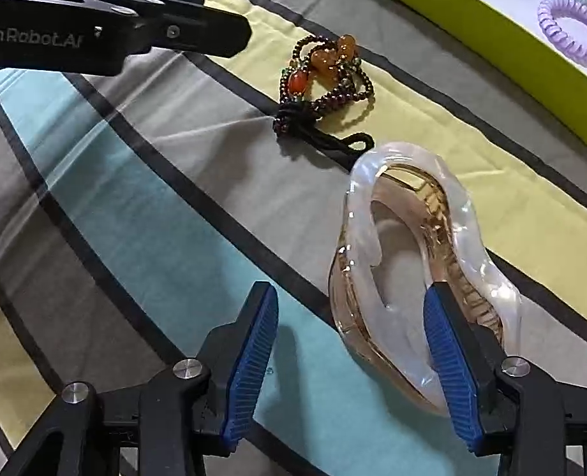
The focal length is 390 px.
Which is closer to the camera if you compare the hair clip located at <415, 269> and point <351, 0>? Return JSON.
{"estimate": "hair clip located at <415, 269>"}
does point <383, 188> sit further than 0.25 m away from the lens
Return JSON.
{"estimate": false}
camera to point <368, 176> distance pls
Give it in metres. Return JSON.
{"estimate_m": 0.124}
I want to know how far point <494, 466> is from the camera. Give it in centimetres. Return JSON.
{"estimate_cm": 11.3}
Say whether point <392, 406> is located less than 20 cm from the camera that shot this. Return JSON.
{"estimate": true}
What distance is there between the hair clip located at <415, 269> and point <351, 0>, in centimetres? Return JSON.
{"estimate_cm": 15.1}
